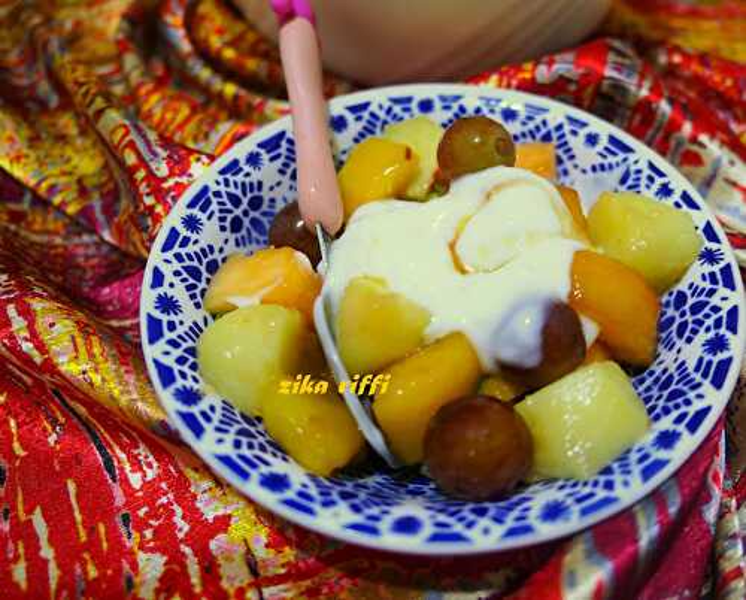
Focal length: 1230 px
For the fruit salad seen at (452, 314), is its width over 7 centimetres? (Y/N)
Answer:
Y
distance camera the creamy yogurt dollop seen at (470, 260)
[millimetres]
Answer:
326 millimetres
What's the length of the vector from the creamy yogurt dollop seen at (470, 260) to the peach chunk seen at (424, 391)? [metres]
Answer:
0.04 metres
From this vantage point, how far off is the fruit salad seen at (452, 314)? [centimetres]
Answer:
32 centimetres
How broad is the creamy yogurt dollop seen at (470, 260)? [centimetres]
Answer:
6 centimetres
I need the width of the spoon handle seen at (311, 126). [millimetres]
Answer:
10 millimetres
